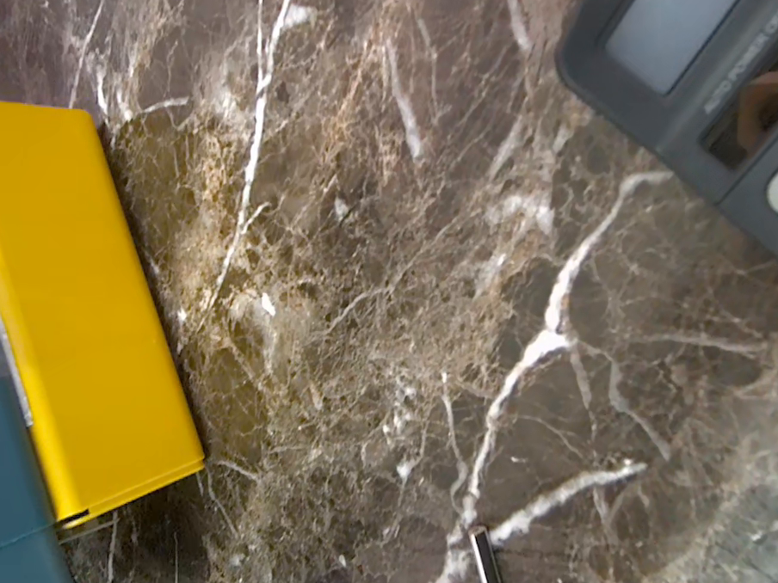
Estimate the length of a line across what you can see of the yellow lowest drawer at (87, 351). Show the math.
True span: about 20.4 cm
Opposite edges: (12, 104), (133, 499)
Span in pixels = sqrt((133 - 12)^2 + (499 - 104)^2) = 413 px
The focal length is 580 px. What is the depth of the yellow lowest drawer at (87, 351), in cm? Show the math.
Depth = focal length * true span / span in pixels = 580 * 20.4 / 413 = 28.6 cm
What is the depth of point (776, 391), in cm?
15.9
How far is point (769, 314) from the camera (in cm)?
15.7
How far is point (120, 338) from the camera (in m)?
0.300
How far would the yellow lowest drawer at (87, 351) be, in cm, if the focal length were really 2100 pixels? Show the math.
Depth = focal length * true span / span in pixels = 2100 * 20.4 / 413 = 103.7 cm
